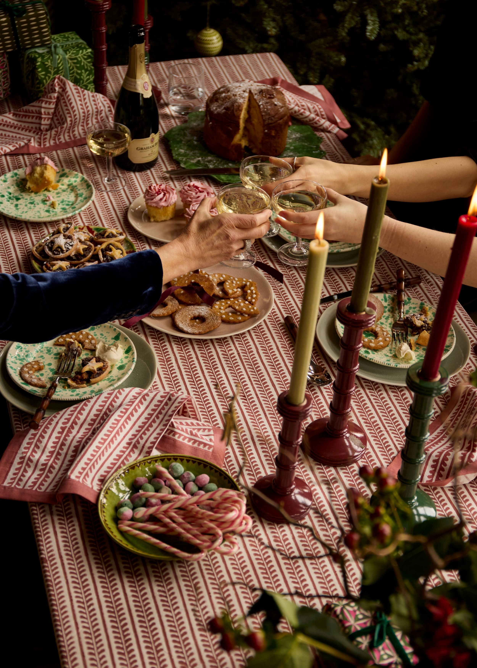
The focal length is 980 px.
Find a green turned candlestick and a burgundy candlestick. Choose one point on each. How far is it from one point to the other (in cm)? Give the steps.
Green turned candlestick: pixel (419, 440), depth ≈ 110.4 cm
Burgundy candlestick: pixel (338, 425), depth ≈ 132.6 cm
Gap across the image ≈ 6.8 cm
Depth gap = 132.6 - 110.4 = 22.2 cm
Total distance = sqrt(gap across the image^2 + depth gap^2) = sqrt(6.8^2 + 22.2^2) = 23.2 cm
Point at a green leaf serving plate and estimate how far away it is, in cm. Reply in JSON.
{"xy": [204, 157], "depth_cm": 204.3}
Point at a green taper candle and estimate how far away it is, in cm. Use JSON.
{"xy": [308, 315], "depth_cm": 104.6}
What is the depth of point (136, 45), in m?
1.873
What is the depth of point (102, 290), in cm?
142.5
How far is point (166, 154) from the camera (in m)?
2.079
